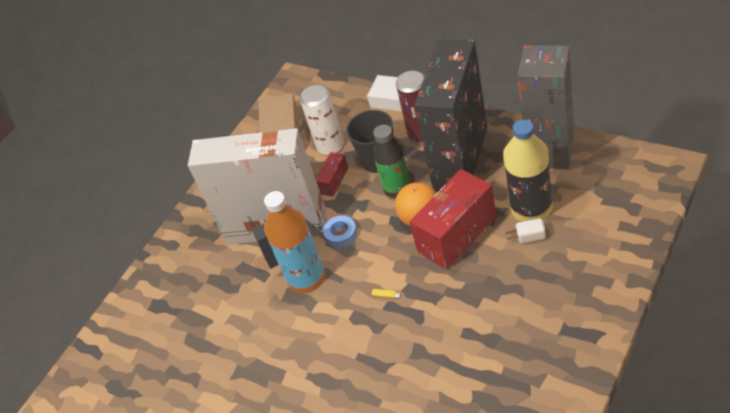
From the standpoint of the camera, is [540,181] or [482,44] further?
[482,44]

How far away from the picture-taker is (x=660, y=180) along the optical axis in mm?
1619

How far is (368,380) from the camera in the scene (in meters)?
1.483

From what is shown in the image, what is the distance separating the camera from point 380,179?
1688 mm

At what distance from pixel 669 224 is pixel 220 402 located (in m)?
0.759

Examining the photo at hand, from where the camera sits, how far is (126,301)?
167.7cm

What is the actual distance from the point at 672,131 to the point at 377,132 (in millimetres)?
1230

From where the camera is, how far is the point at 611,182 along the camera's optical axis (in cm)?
163.6

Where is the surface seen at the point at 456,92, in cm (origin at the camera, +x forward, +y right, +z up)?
(154.5, 14.5, 18.0)

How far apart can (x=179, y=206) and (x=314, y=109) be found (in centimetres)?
31.5

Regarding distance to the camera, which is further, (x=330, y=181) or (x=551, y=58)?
(x=330, y=181)

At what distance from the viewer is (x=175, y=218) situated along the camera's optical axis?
1.780 metres

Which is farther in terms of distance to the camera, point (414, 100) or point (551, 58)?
point (414, 100)

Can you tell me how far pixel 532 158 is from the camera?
59.45 inches

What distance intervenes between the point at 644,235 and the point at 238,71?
1.790 metres

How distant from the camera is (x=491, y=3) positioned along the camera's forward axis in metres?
3.040

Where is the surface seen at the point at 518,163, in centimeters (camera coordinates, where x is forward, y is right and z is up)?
(151.6, 23.8, 6.7)
